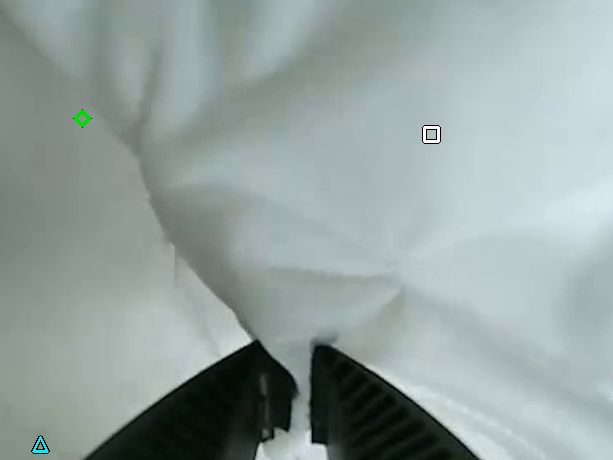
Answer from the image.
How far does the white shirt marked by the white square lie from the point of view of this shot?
0.154 m.

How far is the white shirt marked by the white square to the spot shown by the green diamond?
0.081 m.

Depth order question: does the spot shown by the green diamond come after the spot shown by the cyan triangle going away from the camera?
No.

